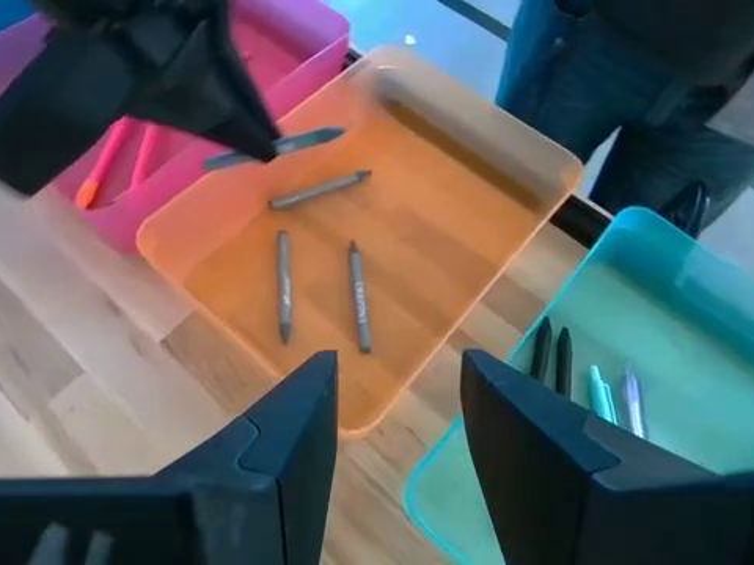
In this wrist camera shot, should the orange bin at (465, 189) be moved to the right or to the left to line up with the gripper?

Left.

The orange bin at (465, 189) doesn't move. Which way, right or left, does the teal bin at (742, 363) need to travel in the image to reach it?

Left.

Compared to the orange bin at (465, 189), is the teal bin at (742, 363) down or up on screen?

Down.

